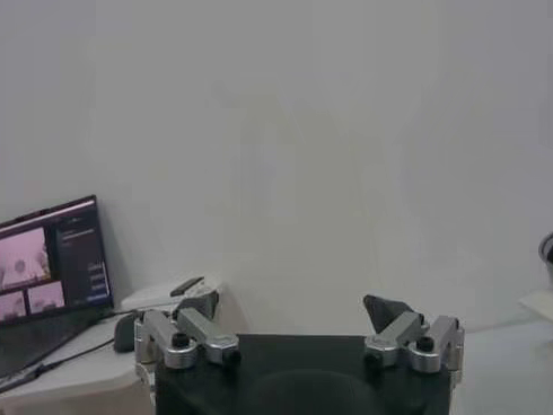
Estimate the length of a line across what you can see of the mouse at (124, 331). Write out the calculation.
True span ≈ 5.7 cm
Endpoints: (122, 351), (126, 314)
Apparent span = √((126 − 122)² + (351 − 314)²) = 37 px
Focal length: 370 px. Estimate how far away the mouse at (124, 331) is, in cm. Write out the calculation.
Distance = focal length × true span / apparent span = 370 × 5.7 / 37 = 57.0 cm
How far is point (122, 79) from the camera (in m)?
0.797
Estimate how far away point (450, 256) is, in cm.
69.3
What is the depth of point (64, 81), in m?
0.827
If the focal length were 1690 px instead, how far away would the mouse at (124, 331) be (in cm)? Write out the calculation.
Distance = focal length × true span / apparent span = 1690 × 5.7 / 37 = 260.4 cm
